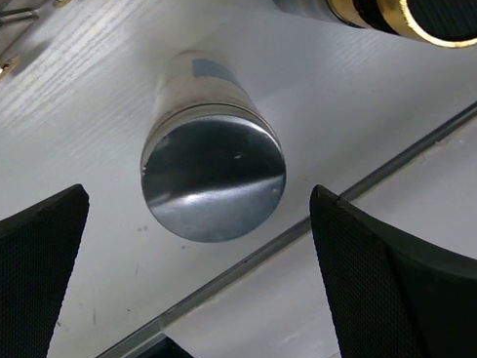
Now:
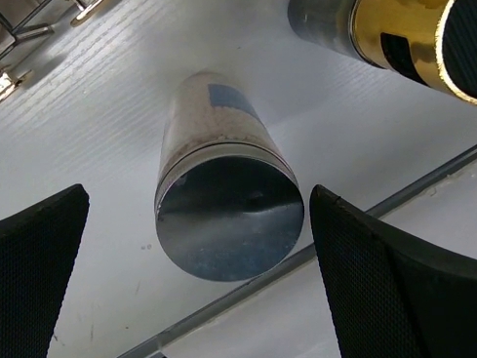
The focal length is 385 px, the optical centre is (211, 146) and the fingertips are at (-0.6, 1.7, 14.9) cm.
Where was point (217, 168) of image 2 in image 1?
[199, 130]
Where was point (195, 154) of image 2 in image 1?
[176, 117]
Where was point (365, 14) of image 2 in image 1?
out of view
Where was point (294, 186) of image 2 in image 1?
[275, 145]
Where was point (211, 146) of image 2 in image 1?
[191, 108]
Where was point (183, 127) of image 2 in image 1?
[166, 97]
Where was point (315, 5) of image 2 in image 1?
out of view
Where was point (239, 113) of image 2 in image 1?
[221, 81]
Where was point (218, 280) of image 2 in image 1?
[206, 241]
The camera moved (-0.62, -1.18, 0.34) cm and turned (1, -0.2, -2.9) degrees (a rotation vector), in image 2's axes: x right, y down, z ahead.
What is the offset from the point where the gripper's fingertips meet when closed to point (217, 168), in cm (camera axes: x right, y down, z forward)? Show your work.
In image 1: (199, 130)
Lens distortion: small
Without the rotation = (199, 130) rotated by (-1, 0.2, 2.9) degrees = (201, 136)
Shift in y = 136 − 168 = -32 px
Pixels from centre = 136 − 146 = -10 px
Depth = (focal length × move down − pixels from centre × move ahead) ÷ shift = (385 × (-1.18) − (-10) × 0.34) ÷ (-32) = (-454.3 − (-3.4)) ÷ (-32) = -450.9 ÷ (-32) = 14.1 cm
Right of the camera = (x − centre x) × depth ÷ focal length = (217 − 211) × 14.1 ÷ 385 = 0.2 cm
Down from the camera = (y − centre y) × depth ÷ focal length = (168 − 146) × 14.1 ÷ 385 = 0.8 cm
From the fingertips = (right, down, depth) − fingertips = (0.2, 0.8, 14.1) − (-0.6, 1.7, 14.9) = (0.8, -0.9, -0.8) cm
Would the fingertips close on that exact spot? maybe
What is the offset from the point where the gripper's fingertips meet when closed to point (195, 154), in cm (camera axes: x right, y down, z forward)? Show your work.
In image 1: (176, 117)
Lens distortion: small
Without the rotation = (176, 117) rotated by (-1, 0.2, 2.9) degrees = (179, 122)
Shift in y = 122 − 154 = -32 px
Pixels from centre = 122 − 146 = -24 px
Depth = (focal length × move down − pixels from centre × move ahead) ÷ shift = (385 × (-1.18) − (-24) × 0.34) ÷ (-32) = (-454.3 − (-8.16)) ÷ (-32) = -446.14 ÷ (-32) = 13.9 cm
Right of the camera = (x − centre x) × depth ÷ focal length = (195 − 211) × 13.9 ÷ 385 = -0.6 cm
Down from the camera = (y − centre y) × depth ÷ focal length = (154 − 146) × 13.9 ÷ 385 = 0.3 cm
From the fingertips = (right, down, depth) − fingertips = (-0.6, 0.3, 13.9) − (-0.6, 1.7, 14.9) = (0.0, -1.4, -1.0) cm
Would the fingertips close on that exact spot? maybe
